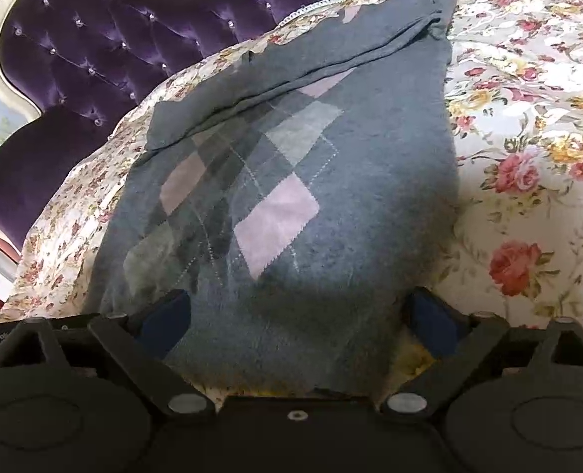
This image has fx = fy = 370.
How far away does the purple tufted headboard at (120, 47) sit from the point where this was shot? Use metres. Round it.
It's about 0.70 m away.
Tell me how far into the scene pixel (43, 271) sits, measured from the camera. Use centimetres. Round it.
I'd estimate 50 cm.
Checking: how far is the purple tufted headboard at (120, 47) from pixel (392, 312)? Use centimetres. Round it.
About 84 cm apart.
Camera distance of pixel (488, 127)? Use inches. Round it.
About 6 in from the camera.
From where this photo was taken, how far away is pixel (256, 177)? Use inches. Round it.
It's about 10 in away.
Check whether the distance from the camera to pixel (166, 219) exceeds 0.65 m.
nope
